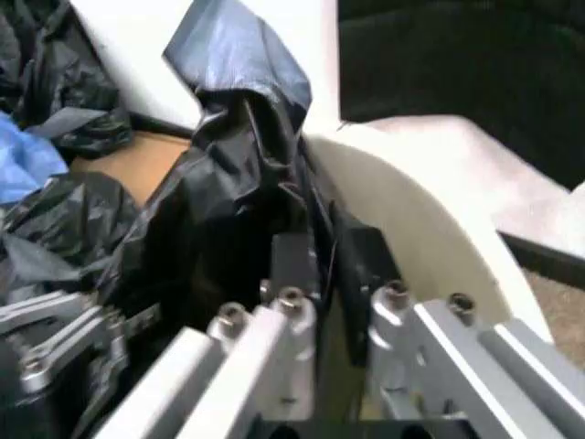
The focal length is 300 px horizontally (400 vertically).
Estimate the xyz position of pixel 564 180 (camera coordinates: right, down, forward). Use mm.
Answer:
(312, -36, 332)

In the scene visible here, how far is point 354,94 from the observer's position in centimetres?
40.2

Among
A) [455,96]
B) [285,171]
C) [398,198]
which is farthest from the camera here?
[455,96]

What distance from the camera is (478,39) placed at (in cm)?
31.6

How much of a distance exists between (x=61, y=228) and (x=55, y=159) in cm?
17.5

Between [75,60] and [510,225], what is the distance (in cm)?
88.6

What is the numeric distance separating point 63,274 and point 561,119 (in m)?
0.710

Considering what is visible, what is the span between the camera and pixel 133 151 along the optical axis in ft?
2.311

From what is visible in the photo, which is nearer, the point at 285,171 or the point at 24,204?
the point at 285,171

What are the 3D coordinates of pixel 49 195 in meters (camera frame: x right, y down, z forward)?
(-0.422, -0.036, 0.519)

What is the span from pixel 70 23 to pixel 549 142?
0.877 metres

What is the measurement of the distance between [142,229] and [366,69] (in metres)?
0.308

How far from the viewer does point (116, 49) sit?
671mm

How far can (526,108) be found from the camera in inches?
12.70

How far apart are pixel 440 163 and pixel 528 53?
0.594 ft

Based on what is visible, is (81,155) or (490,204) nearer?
(490,204)

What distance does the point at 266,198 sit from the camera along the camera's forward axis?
0.138m

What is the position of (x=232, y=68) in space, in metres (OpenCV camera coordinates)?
(-0.029, -0.059, 0.151)

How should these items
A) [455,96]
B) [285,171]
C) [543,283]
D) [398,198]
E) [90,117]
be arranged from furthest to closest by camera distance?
[90,117] > [543,283] > [455,96] > [398,198] > [285,171]

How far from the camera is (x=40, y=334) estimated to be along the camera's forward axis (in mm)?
159

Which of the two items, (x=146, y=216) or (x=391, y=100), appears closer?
(x=146, y=216)

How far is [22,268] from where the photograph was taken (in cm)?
47.0

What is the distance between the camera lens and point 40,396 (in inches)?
5.22
